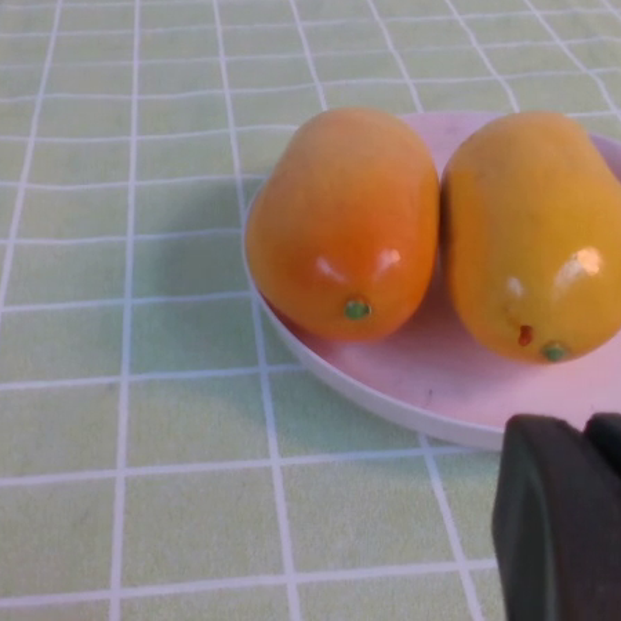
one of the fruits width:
2.6 inches.
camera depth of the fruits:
10.1 inches.
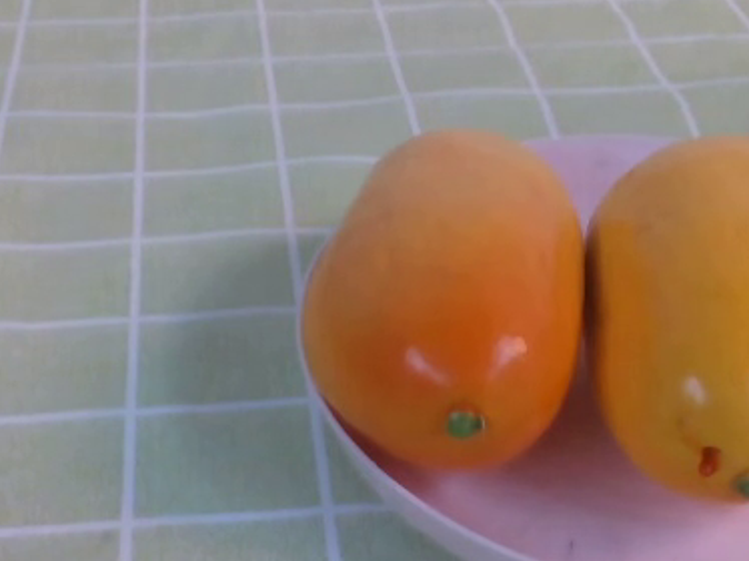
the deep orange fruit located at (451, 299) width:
2.6 inches.
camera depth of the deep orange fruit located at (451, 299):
10.1 inches.
